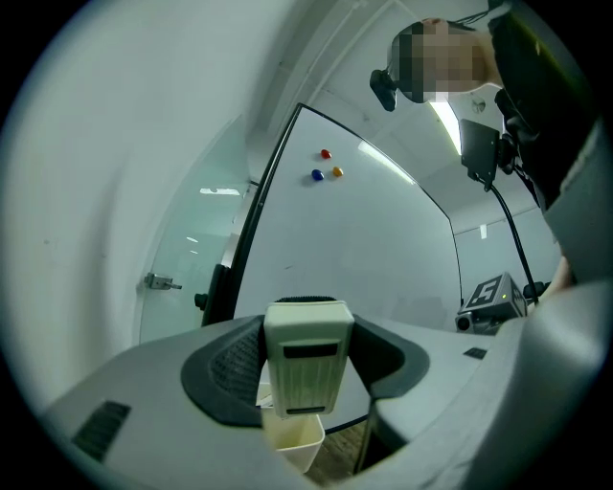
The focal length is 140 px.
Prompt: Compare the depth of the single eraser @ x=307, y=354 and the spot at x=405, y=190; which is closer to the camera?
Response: The single eraser @ x=307, y=354 sits closer.

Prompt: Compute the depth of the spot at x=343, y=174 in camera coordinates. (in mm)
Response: 348mm, roughly.

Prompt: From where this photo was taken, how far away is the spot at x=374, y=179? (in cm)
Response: About 41cm from the camera.

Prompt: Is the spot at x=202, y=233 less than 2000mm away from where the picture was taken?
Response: yes

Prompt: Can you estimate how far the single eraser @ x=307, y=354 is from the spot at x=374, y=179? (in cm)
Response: I get 49cm.

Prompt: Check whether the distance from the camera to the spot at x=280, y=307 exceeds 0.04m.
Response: yes

